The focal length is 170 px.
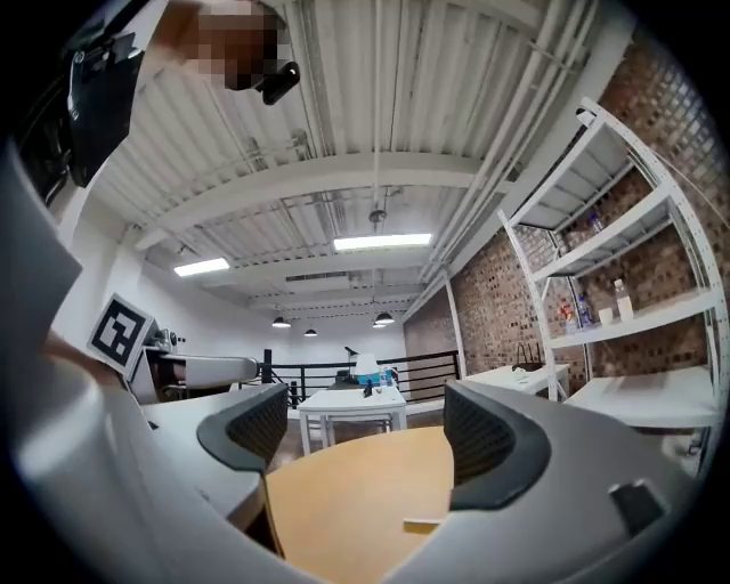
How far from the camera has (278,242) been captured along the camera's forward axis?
2.744 m

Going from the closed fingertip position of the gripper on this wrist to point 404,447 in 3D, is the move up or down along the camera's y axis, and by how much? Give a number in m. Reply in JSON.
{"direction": "down", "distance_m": 0.565}

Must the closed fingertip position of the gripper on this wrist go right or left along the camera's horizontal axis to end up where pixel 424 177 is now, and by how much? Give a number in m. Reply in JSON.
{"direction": "right", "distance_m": 0.572}

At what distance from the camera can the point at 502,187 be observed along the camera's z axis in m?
1.487

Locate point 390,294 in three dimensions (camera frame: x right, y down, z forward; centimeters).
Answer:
(67.7, 6.2, 492.7)

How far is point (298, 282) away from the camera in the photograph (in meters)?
3.612

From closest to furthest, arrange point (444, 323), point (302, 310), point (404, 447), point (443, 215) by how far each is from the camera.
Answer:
point (404, 447), point (443, 215), point (444, 323), point (302, 310)

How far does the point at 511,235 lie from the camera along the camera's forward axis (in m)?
0.980

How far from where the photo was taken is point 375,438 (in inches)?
25.08

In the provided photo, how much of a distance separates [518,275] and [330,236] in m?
2.758

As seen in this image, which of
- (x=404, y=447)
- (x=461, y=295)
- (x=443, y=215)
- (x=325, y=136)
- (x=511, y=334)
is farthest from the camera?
(x=461, y=295)

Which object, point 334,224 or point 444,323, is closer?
point 334,224

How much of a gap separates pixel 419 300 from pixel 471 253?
2755 millimetres

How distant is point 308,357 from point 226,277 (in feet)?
11.673

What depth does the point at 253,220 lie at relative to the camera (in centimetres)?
216.9

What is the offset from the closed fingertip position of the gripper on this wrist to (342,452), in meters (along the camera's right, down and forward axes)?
(-0.090, 0.581, 0.427)

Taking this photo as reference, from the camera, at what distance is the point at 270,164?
4.774ft

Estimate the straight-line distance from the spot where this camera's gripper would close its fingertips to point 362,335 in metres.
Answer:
5.827

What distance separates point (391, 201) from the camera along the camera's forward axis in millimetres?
2167

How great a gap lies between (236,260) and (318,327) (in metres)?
3.472

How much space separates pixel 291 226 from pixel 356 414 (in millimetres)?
2571

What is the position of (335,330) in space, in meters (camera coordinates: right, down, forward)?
(-1.076, 1.290, 5.778)

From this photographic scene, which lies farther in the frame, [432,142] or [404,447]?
[432,142]

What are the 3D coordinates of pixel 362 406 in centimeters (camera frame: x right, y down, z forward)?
(-3.7, 82.2, 110.8)

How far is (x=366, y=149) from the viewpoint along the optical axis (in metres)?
1.476

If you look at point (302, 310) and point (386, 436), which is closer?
point (386, 436)

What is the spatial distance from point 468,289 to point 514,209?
1530 millimetres
